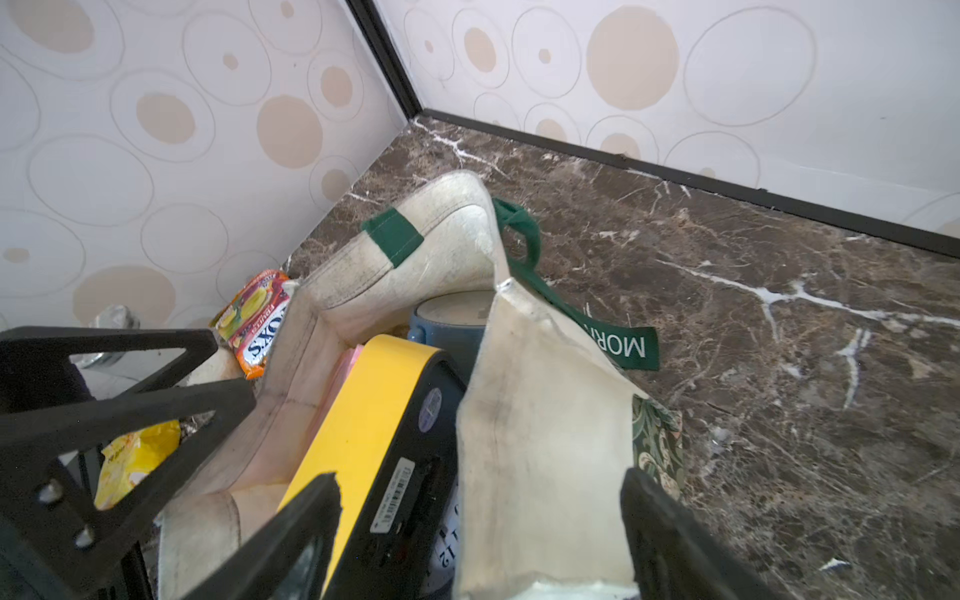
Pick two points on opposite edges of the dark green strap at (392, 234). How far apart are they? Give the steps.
Physical span ≈ 2.7 cm
Edges: (378, 246), (408, 221)
Span in pixels = √((408 - 378)² + (246 - 221)²) = 39 px
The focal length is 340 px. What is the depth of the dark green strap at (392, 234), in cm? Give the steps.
Distance = focal length × physical span / span in pixels = 340 × 2.7 / 39 = 23.5 cm
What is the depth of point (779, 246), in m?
0.332
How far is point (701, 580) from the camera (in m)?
0.062
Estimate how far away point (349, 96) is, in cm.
60.7
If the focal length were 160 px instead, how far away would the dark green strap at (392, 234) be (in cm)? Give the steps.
Distance = focal length × physical span / span in pixels = 160 × 2.7 / 39 = 11.1 cm
